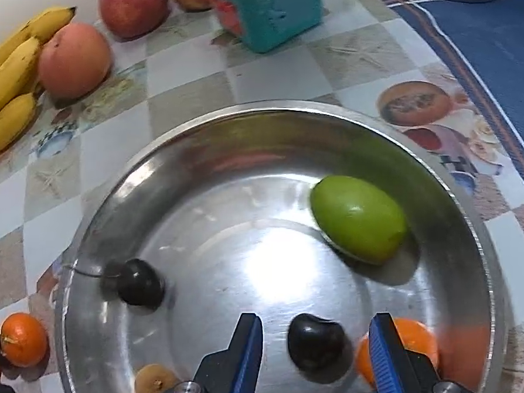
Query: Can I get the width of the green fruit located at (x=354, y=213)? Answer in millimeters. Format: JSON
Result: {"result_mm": 36}
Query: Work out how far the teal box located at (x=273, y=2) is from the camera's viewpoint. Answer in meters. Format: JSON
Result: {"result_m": 0.220}
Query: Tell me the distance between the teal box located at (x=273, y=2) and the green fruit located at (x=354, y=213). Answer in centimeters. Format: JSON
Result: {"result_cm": 17.1}
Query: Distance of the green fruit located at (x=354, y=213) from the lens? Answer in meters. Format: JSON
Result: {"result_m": 0.172}
